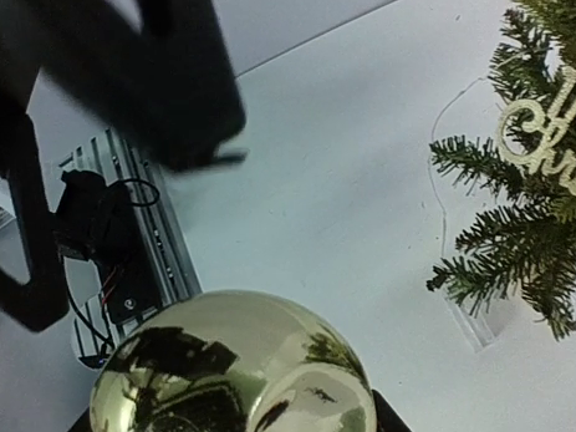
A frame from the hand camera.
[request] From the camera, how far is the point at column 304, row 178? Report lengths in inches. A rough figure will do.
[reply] 21
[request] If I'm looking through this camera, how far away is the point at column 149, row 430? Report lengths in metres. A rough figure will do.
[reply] 0.06
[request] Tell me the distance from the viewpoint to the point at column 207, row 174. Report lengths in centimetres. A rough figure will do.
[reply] 56
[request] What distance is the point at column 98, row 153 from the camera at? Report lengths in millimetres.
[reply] 613
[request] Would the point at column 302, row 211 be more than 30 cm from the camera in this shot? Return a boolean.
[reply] True
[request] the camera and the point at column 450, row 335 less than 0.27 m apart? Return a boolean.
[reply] False
